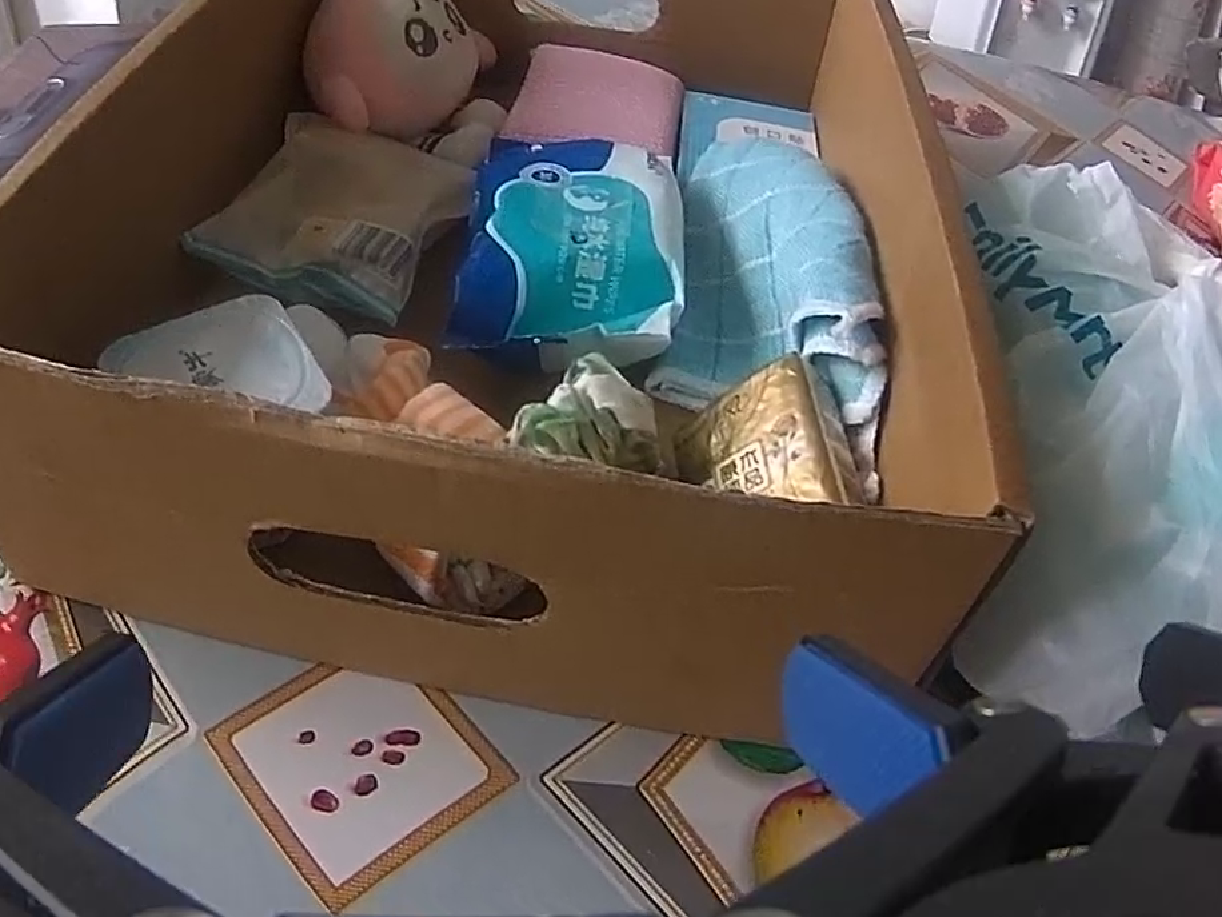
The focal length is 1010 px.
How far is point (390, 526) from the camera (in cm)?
26.3
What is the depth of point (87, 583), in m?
0.332
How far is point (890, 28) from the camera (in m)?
0.394
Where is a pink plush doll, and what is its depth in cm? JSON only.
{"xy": [400, 48], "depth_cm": 47.3}
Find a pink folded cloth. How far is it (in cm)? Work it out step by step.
Position in the image: (592, 102)
Endpoints: (519, 89), (680, 110)
Span in the image = √((680 − 519)² + (110 − 89)²) = 162 px
Real span ≈ 8.6 cm
Depth = focal length × real span ÷ span in the image = 1010 × 8.6 ÷ 162 = 53.6 cm
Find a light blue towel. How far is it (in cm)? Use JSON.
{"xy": [773, 247], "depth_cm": 38.0}
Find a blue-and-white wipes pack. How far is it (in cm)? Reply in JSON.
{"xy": [567, 254], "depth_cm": 38.5}
